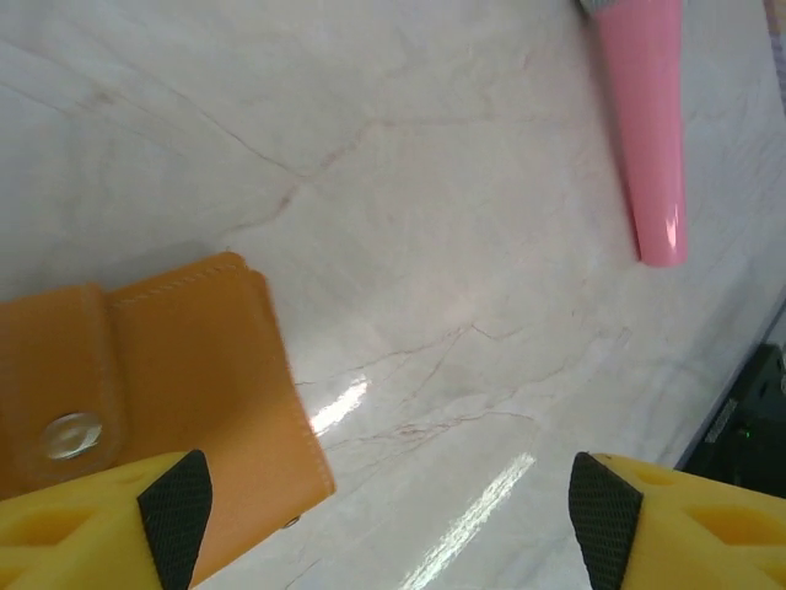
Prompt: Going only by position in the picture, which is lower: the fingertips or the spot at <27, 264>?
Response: The fingertips

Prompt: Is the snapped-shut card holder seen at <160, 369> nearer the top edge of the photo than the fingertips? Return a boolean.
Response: True

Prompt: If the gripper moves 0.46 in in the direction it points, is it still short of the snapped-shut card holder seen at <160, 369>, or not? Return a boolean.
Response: True

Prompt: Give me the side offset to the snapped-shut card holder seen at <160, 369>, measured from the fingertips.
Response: Left by 2.2 in

